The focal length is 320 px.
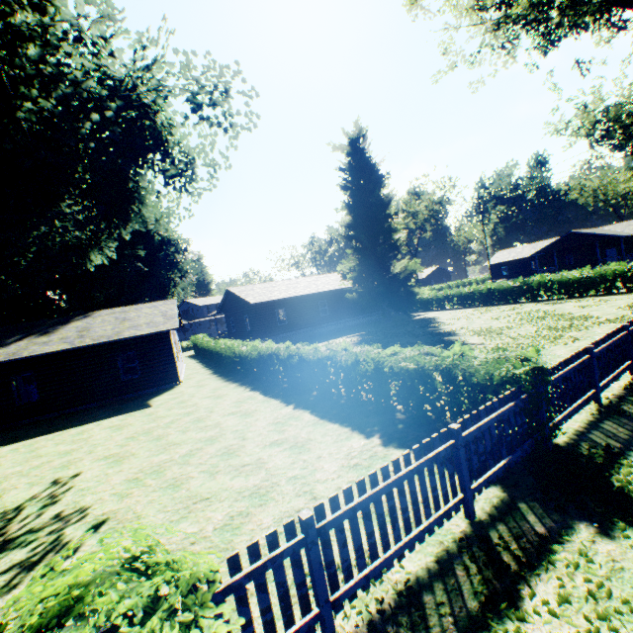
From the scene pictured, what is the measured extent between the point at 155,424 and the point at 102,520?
248 inches

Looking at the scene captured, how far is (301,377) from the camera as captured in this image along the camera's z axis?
1330cm

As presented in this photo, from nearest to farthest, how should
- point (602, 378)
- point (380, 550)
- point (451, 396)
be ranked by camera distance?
point (380, 550) < point (451, 396) < point (602, 378)

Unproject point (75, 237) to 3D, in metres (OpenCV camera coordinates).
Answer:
(-12.16, -3.97, 15.98)

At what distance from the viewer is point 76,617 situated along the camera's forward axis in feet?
5.91

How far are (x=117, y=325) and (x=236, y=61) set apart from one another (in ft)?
52.9

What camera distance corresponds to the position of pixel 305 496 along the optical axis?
5.92m

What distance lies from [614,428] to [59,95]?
16094mm

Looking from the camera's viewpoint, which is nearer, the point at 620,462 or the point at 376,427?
the point at 620,462

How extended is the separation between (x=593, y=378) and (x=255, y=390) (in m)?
12.1

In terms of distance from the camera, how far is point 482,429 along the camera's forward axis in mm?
4895

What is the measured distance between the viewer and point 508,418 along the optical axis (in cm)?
541

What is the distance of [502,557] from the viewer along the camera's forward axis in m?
3.90

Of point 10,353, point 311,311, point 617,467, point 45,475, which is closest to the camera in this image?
point 617,467

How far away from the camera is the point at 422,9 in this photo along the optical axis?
17547 mm

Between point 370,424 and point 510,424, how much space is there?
12.5 ft

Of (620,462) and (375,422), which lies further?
(375,422)

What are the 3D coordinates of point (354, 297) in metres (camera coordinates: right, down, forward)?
(3.91, -1.98, 32.50)

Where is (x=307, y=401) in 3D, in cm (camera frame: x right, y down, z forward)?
(-35, 313, 1170)

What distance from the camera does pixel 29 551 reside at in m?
5.83

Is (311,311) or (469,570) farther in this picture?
(311,311)

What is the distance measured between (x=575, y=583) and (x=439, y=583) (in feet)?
4.60

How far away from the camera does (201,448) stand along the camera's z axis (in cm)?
912
